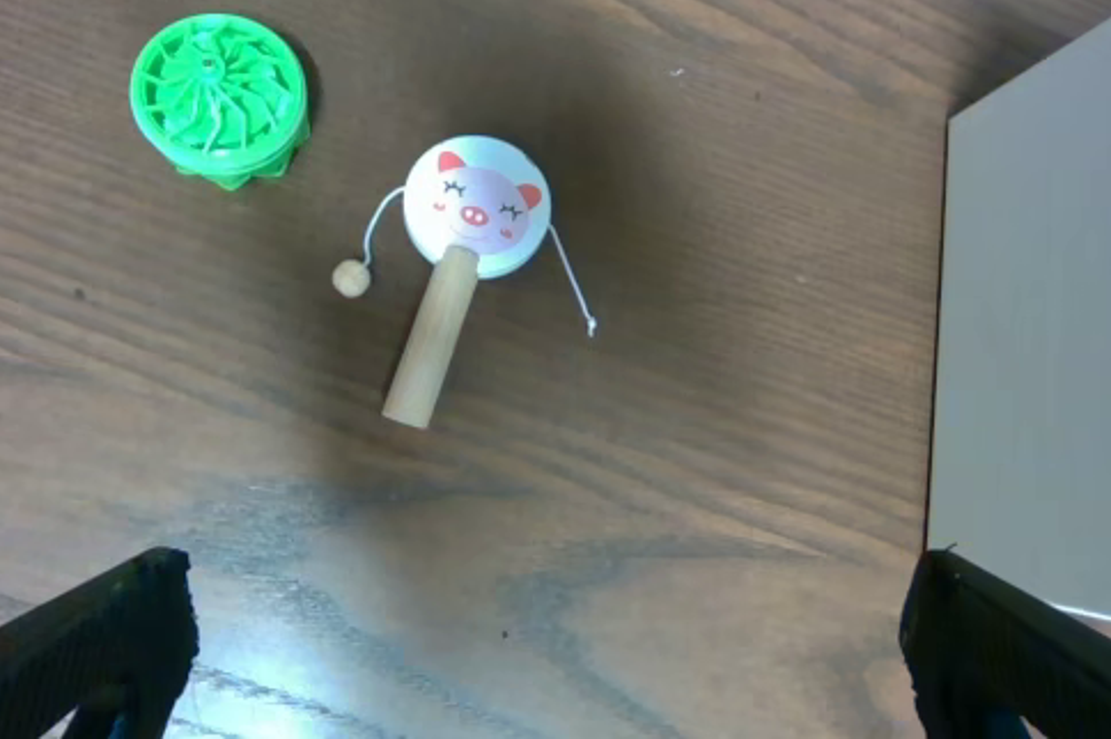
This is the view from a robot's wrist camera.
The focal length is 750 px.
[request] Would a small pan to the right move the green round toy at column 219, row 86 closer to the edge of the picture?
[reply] yes
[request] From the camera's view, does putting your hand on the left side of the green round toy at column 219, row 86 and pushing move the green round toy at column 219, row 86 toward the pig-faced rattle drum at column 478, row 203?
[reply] yes
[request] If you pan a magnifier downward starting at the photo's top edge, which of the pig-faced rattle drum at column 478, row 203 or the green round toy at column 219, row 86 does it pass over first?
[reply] the green round toy
